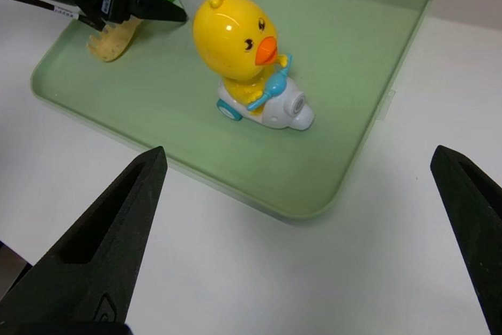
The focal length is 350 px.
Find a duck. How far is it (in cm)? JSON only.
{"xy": [235, 31], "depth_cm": 21.7}
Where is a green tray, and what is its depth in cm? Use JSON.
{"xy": [347, 19], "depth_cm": 33.3}
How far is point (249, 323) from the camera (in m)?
0.259
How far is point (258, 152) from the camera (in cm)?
30.5
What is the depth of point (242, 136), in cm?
31.5
